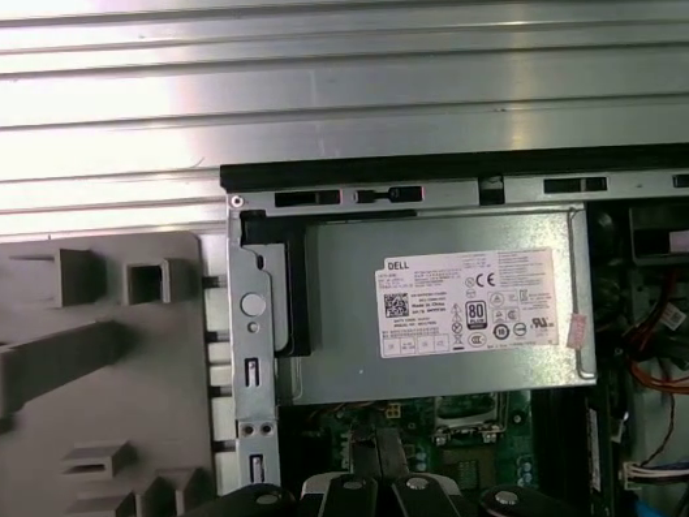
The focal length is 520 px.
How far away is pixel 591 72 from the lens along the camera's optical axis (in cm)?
38.5

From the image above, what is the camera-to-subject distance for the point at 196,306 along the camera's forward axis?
373 mm

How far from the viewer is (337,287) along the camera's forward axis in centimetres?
22.0

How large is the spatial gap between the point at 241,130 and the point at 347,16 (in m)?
0.118

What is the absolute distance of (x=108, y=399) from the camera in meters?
0.369

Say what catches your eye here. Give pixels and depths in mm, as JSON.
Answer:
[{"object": "grey sheet-metal power box", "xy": [436, 358], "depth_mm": 221}]

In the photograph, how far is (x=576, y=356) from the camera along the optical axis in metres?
0.222

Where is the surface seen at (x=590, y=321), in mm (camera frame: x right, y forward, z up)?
(107, 222, -27)

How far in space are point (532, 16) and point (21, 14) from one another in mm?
384

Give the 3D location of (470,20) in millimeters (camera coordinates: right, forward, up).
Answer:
(96, 384, 181)

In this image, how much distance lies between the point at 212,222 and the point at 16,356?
0.164 metres

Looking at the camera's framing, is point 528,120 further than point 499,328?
Yes

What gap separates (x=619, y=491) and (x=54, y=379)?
353mm

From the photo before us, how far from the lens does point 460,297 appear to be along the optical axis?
22.1 centimetres

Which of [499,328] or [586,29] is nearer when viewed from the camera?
[499,328]

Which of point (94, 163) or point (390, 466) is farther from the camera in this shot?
point (94, 163)

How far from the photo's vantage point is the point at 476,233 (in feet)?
0.726

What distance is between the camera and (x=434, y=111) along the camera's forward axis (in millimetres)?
383
